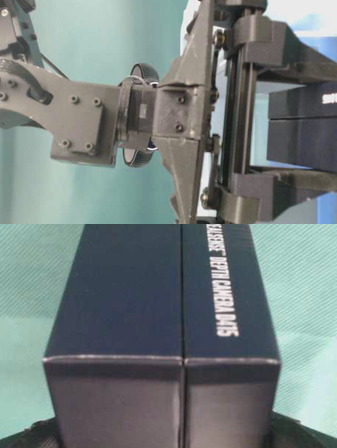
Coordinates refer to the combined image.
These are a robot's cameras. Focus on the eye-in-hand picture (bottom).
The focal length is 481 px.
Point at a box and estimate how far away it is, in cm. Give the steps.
Pixel: (160, 388)
Edge pixels: (49, 389), (275, 389)
Span in the image = 275 - 49 = 226 px
Actual span ≈ 4.8 cm
Depth = focal length × actual span / span in the image = 481 × 4.8 / 226 = 10.2 cm
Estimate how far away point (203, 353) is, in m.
0.10
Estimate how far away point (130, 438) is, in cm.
11.6
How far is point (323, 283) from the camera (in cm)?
21.0
